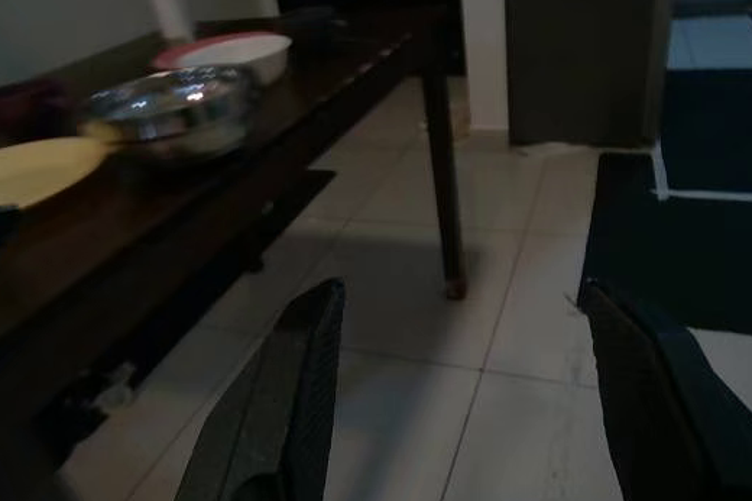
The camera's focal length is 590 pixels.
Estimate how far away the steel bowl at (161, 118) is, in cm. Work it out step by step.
True size ≈ 15.2 cm
Endpoints: (82, 129), (256, 105)
Size in pixels = √((256 - 82)² + (129 - 105)²) = 176 px
Depth = focal length · true size / size in pixels = 590 · 15.2 / 176 = 51.0 cm
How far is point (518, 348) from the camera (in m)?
1.210
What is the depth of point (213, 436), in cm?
7.2
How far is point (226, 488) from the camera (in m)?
0.065
